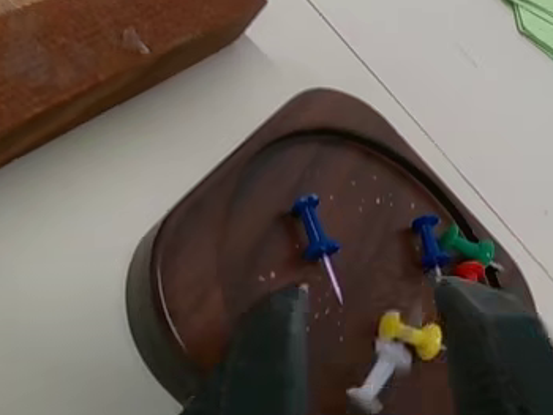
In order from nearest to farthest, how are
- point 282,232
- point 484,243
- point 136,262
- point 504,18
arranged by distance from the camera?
point 136,262 < point 282,232 < point 484,243 < point 504,18

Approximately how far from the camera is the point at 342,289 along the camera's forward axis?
5.88 inches

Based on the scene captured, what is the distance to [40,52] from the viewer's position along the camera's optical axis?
0.397ft

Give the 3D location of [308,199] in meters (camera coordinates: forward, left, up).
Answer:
(0.150, -0.008, 0.002)

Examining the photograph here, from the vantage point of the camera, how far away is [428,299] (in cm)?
16.7

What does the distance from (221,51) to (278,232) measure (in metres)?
0.059

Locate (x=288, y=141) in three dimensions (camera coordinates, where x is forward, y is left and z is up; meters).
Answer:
(0.161, -0.003, 0.017)

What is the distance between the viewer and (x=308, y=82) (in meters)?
0.200

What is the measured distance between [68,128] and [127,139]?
1.6 cm

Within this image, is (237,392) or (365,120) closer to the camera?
(237,392)

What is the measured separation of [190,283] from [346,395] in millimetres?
42

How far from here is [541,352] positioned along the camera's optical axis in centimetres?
6.9

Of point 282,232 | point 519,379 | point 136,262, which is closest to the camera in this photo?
point 519,379

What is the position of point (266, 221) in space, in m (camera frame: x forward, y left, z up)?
(0.145, 0.002, -0.003)

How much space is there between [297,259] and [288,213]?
0.040ft

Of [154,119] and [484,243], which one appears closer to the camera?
[154,119]

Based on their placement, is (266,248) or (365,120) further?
(365,120)

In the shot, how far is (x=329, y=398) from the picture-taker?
129 mm

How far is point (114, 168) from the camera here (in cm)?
13.6

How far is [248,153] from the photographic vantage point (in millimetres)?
147

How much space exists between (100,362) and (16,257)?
0.024 meters

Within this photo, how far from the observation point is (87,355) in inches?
4.52

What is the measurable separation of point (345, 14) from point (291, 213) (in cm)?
11.4
